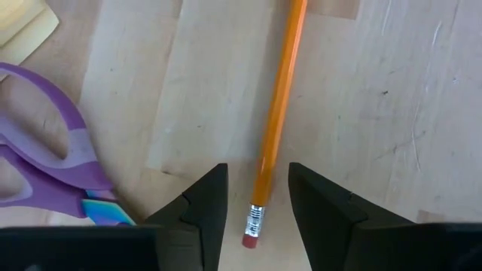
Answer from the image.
Tapping the orange pencil at pixel (260, 199) on its left side as the camera sees it: will that move the orange pencil at pixel (260, 199) away from the purple-handled scissors at pixel (65, 185)?
Answer: yes
Would shifting the purple-handled scissors at pixel (65, 185) to the right, in the camera's view, reduce its clearance from the orange pencil at pixel (260, 199)?
Answer: yes
